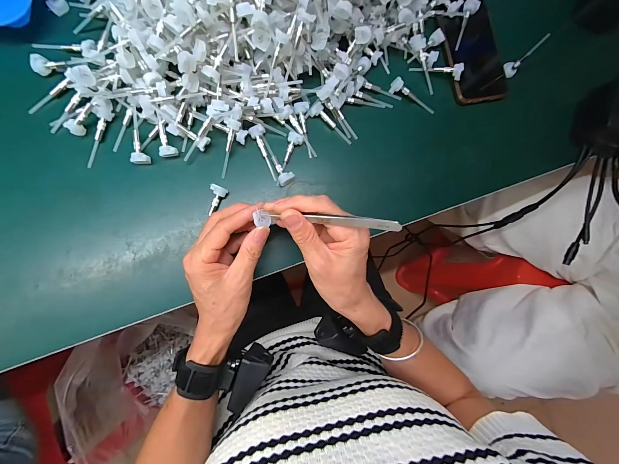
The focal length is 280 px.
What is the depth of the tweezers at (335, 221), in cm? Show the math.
Edges: (253, 218), (399, 223)
Physical span across the line of sight ≈ 12.6 cm
Span in the image = √((399 − 253)² + (223 − 218)²) = 146 px
Distance from the camera = focal length × physical span / span in the image = 280 × 12.6 / 146 = 24.2 cm
